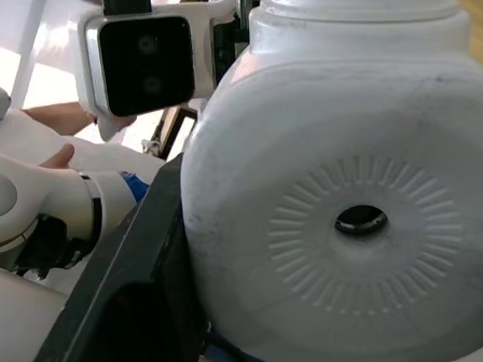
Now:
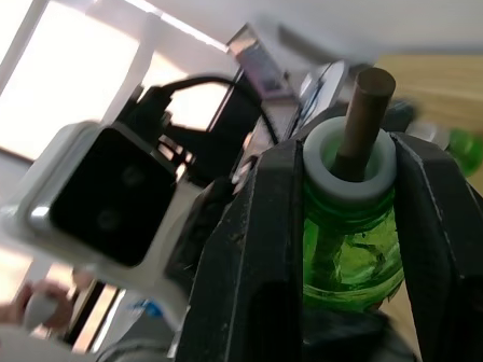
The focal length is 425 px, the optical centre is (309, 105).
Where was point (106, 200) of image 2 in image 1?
moved
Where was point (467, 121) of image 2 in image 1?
out of view
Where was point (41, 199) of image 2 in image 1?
moved
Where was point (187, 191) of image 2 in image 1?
moved
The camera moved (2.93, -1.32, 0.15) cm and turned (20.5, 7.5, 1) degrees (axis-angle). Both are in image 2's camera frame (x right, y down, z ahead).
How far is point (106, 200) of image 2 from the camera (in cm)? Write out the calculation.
Same point in image 1: it moved, so can't triangulate
Depth by eye ≈ 15.8 cm
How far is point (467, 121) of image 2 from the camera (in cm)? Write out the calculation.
Same point in image 1: out of view, so can't triangulate
Depth by eye ≈ 43.9 cm
